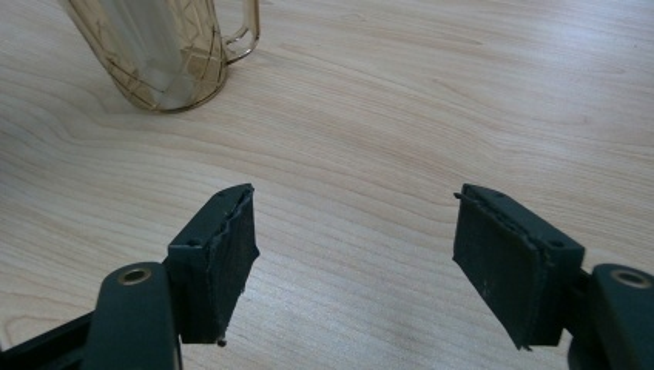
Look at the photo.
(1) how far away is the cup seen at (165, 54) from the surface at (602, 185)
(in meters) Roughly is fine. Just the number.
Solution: 0.25
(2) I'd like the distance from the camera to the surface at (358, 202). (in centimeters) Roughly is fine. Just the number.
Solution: 17
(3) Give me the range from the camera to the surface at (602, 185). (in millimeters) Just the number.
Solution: 177
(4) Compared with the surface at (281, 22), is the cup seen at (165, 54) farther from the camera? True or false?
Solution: False.
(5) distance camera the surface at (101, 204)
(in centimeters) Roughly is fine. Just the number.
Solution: 17
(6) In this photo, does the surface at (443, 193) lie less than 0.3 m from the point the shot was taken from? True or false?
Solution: True.
